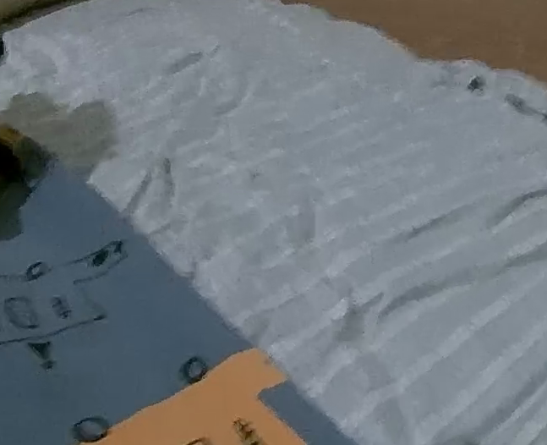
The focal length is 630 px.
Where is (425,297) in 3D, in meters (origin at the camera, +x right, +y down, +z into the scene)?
(0.059, 0.028, 0.238)

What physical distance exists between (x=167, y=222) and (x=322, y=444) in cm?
13.8

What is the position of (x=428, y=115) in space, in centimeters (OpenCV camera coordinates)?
(9.2, -6.8, 38.1)

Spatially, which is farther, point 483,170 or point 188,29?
point 188,29

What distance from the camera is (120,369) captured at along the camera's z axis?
7.81 inches

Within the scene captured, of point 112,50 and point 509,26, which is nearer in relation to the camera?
point 112,50

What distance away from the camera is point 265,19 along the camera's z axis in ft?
1.80

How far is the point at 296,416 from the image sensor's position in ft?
0.61

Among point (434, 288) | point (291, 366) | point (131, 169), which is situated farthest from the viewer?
point (131, 169)

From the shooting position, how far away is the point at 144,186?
0.31 m

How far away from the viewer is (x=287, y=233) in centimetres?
27.3

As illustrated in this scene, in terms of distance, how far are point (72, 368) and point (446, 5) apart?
2.715 ft

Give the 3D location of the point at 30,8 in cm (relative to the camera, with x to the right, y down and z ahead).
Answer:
(-25.4, -23.0, 59.5)

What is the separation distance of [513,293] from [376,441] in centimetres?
9.5

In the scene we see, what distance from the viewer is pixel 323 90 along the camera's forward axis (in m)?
0.41

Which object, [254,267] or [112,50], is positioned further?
[112,50]

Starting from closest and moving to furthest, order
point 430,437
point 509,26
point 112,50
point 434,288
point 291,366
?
point 430,437 < point 291,366 < point 434,288 < point 112,50 < point 509,26

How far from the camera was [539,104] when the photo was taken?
0.43 meters

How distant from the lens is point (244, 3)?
598mm

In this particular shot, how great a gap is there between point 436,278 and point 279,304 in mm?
65

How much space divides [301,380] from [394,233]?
0.10 m

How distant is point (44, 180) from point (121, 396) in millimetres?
142

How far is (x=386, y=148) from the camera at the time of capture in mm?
341
